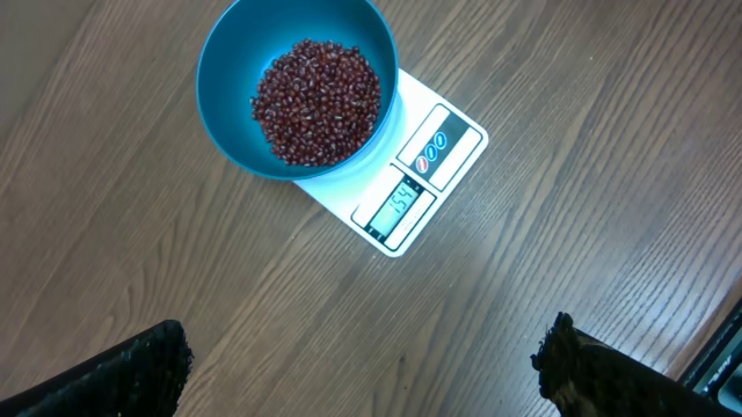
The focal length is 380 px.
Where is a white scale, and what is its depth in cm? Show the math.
Pixel: (385, 192)
Opposite edges: (346, 222), (444, 99)
Size in the image = √((444 − 346)² + (222 − 99)²) = 157 px
Physical size ≈ 15.1 cm
Depth = focal length × physical size / size in the image = 380 × 15.1 / 157 = 36.5 cm
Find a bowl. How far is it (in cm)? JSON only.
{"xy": [259, 29], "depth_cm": 33.5}
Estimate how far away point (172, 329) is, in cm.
9.0
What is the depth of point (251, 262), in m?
0.399
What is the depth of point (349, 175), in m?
0.367
